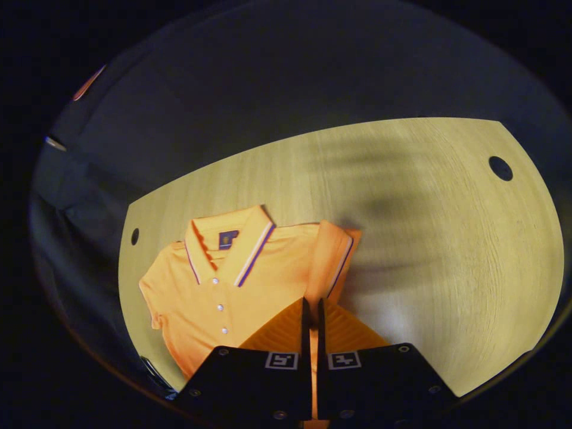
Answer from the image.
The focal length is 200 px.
(1) What is the depth value of the spot at column 300, row 157? (in cm)
Solution: 28.6 centimeters
(2) Say how far the spot at column 300, row 157 is from the spot at column 179, row 290. (in cm)
Solution: 32.2 centimeters
(3) Check: the spot at column 248, row 92 nearer than 10 centimeters to camera?
Solution: No
